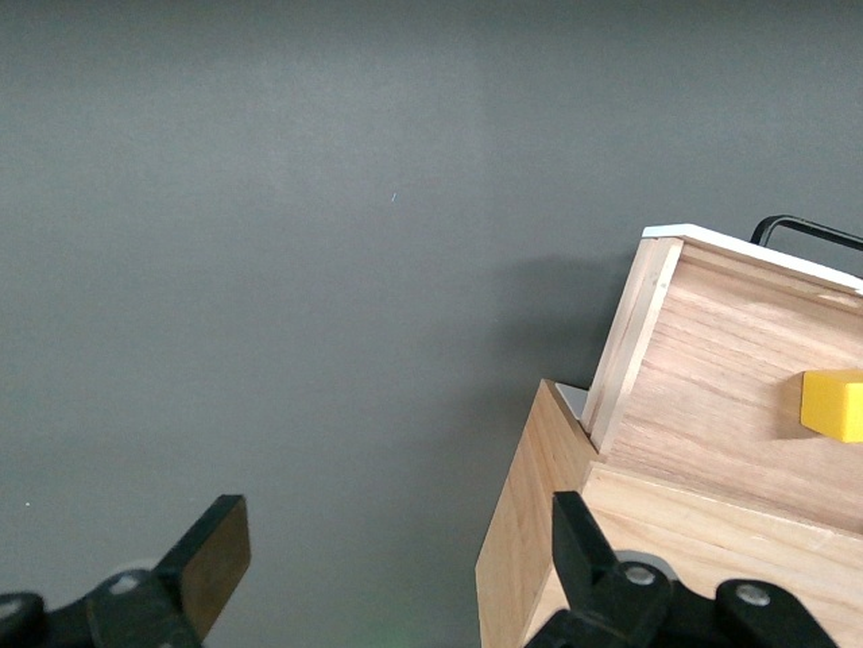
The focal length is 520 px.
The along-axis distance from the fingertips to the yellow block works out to 25.4 centimeters.
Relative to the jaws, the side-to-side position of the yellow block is 33.0 centimeters to the right.
